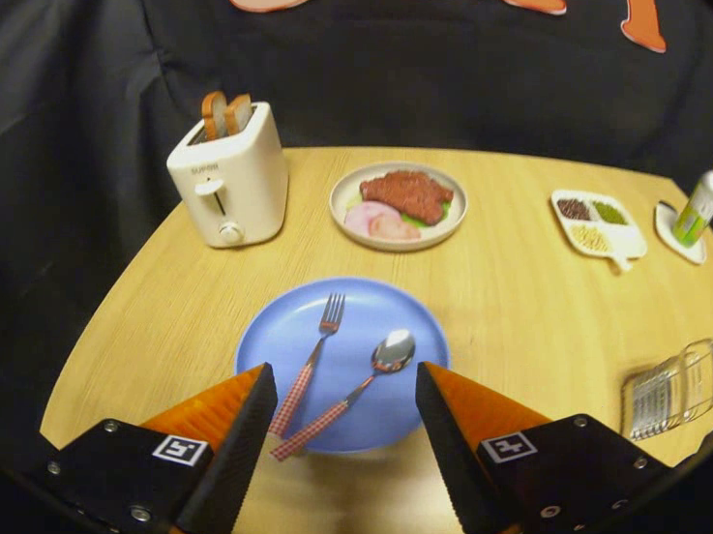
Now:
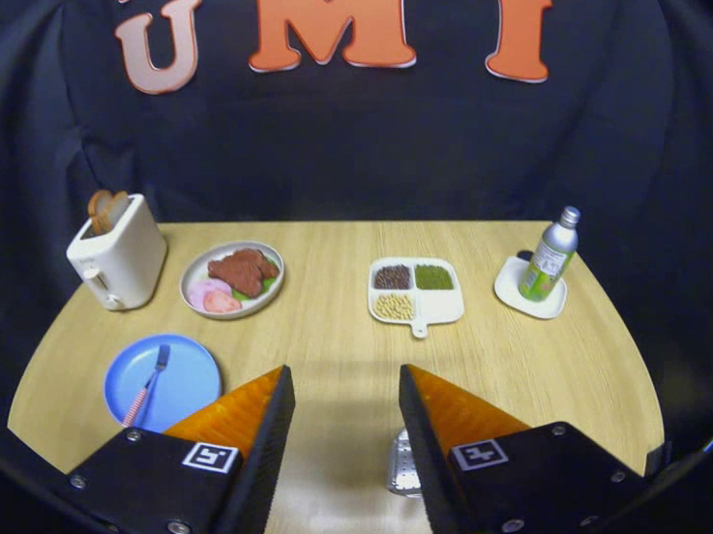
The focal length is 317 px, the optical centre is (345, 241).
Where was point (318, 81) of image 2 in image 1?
[468, 13]
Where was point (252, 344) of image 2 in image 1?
[448, 280]
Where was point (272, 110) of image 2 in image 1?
[421, 32]
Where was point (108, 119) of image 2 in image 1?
[199, 41]
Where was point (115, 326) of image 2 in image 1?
[227, 270]
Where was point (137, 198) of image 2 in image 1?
[262, 106]
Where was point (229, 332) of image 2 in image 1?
[413, 266]
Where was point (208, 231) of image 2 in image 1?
[336, 157]
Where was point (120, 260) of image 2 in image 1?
[255, 169]
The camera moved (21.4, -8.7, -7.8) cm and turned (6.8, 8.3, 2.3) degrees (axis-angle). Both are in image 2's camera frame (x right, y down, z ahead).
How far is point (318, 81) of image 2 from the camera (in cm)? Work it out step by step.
Same point in image 1: (468, 13)
Lens distortion: too large to triangulate
Depth ≈ 56.1 cm
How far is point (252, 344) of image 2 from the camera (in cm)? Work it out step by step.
Same point in image 1: (448, 280)
Lens distortion: too large to triangulate
Depth ≈ 44.1 cm
